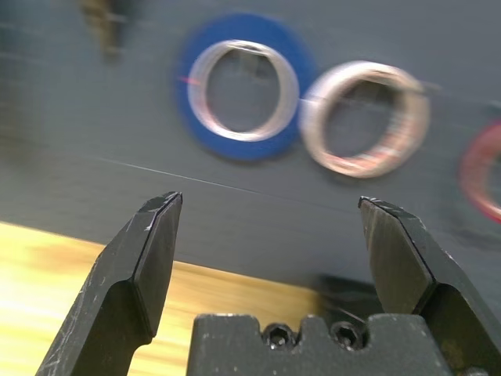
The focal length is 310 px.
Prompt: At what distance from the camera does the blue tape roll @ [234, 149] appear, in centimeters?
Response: 22.9 cm

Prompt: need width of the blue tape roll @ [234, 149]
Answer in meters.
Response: 0.084 m

